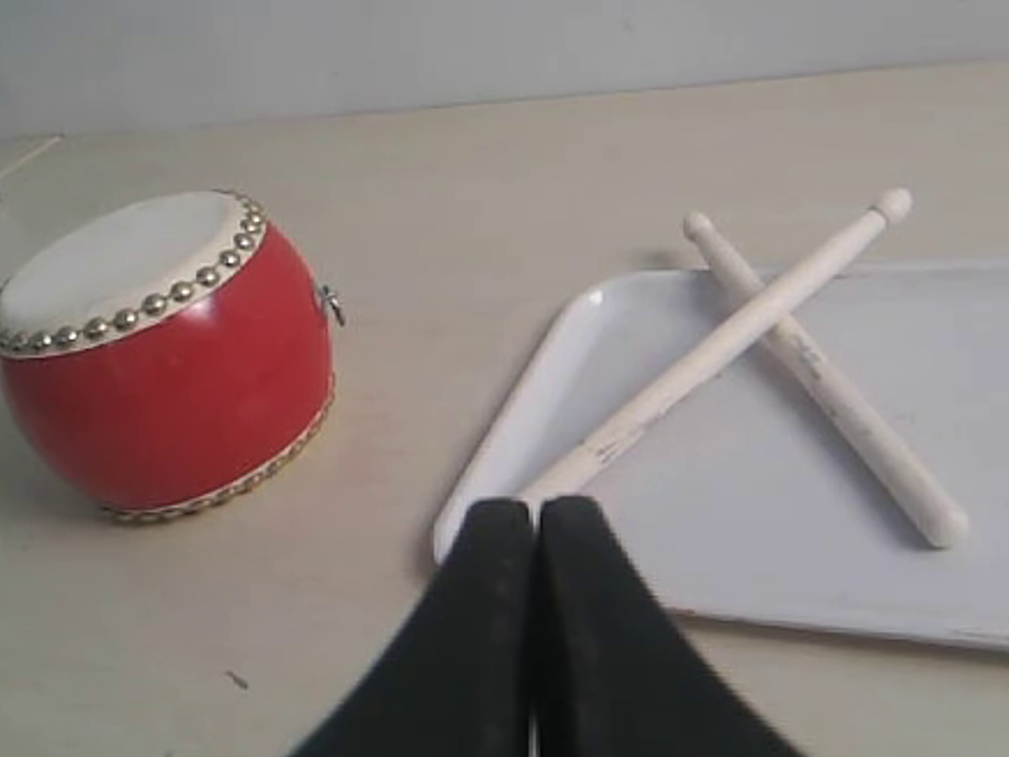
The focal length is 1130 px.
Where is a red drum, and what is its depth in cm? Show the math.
Position in the image: (162, 347)
Edges: (45, 456), (295, 248)
Size in the image = √((295 - 45)² + (456 - 248)²) = 325 px
Physical size ≈ 13.1 cm
Depth = focal length × physical size / size in the image = 1130 × 13.1 / 325 = 45.5 cm
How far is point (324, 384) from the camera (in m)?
0.512
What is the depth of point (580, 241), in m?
0.606
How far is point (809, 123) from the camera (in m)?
0.648
